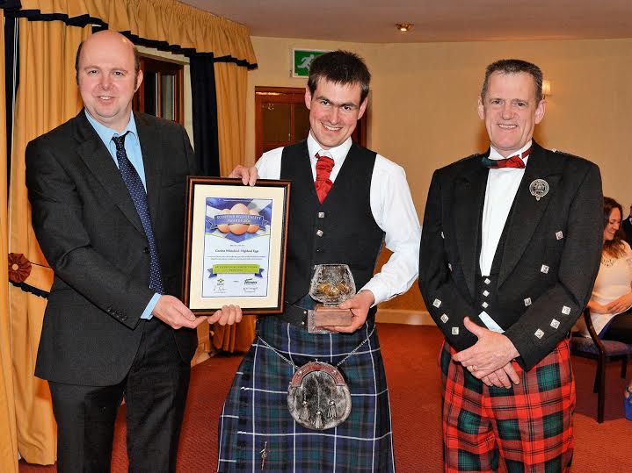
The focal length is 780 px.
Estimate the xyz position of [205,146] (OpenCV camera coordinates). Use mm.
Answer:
(-877, -710, 6207)

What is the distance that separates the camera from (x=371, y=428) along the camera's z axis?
2607 millimetres

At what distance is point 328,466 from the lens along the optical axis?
2613 mm

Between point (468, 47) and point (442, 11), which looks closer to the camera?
point (442, 11)

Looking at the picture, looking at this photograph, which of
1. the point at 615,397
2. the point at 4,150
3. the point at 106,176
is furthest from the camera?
the point at 615,397

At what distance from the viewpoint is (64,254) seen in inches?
91.8

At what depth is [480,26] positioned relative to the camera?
6820 millimetres

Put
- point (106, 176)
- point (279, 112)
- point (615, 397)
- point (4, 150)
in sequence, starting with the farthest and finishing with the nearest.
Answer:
point (279, 112) > point (615, 397) > point (4, 150) > point (106, 176)

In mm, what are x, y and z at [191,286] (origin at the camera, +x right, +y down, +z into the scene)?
(-390, 156, 2447)

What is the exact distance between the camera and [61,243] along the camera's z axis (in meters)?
2.33

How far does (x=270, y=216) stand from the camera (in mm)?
2510

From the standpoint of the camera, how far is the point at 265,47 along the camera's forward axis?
288 inches

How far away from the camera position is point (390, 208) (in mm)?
2664

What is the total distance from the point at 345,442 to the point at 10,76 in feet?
8.70

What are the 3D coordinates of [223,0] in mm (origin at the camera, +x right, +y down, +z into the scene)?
(-666, -1706, 5656)

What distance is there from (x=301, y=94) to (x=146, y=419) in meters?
5.20

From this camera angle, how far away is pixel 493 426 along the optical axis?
8.17ft

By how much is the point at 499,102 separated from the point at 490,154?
204 millimetres

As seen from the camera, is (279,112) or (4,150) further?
(279,112)

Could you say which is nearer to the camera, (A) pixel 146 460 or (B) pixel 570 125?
(A) pixel 146 460

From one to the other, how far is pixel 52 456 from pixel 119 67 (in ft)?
8.56

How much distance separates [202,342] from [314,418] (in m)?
4.02

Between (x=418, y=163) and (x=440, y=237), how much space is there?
5.40 m
